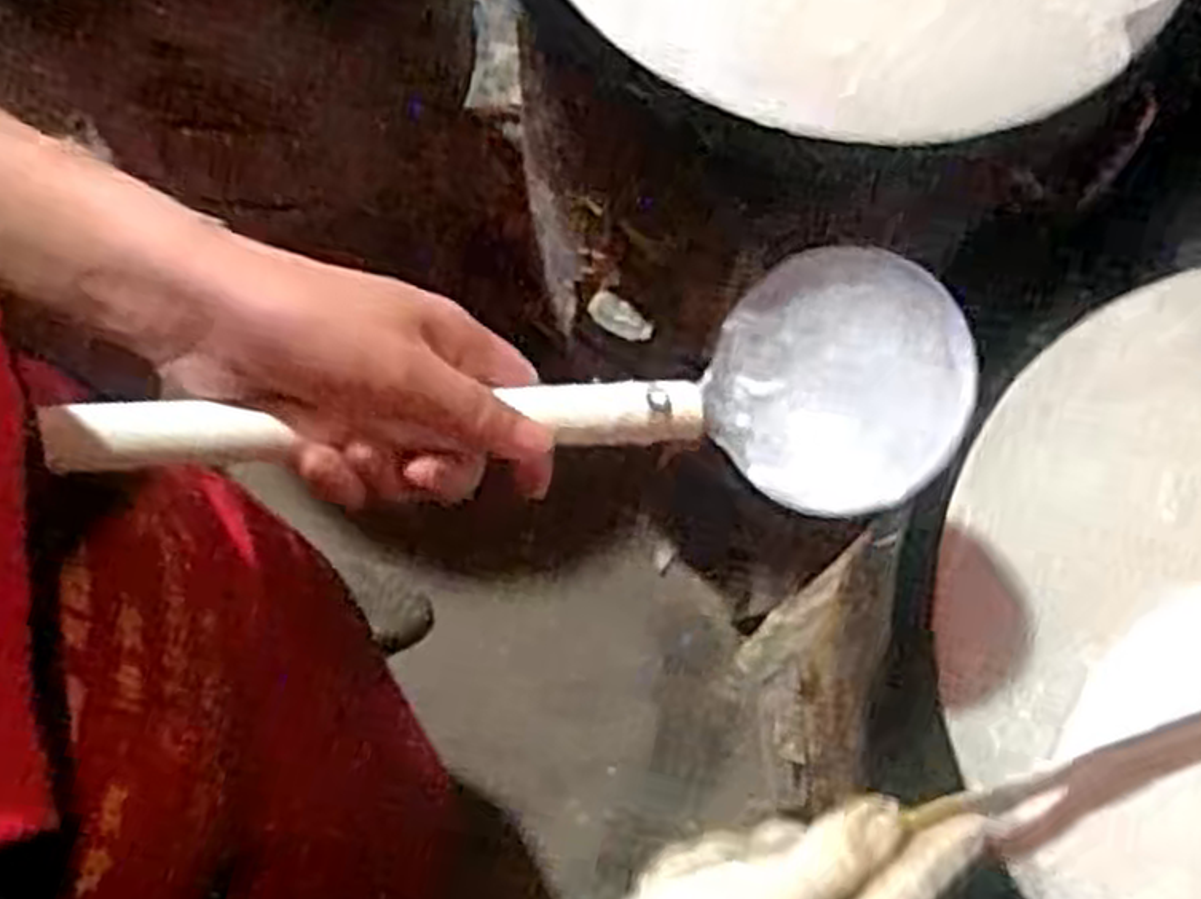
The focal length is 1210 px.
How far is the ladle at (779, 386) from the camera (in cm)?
41.4
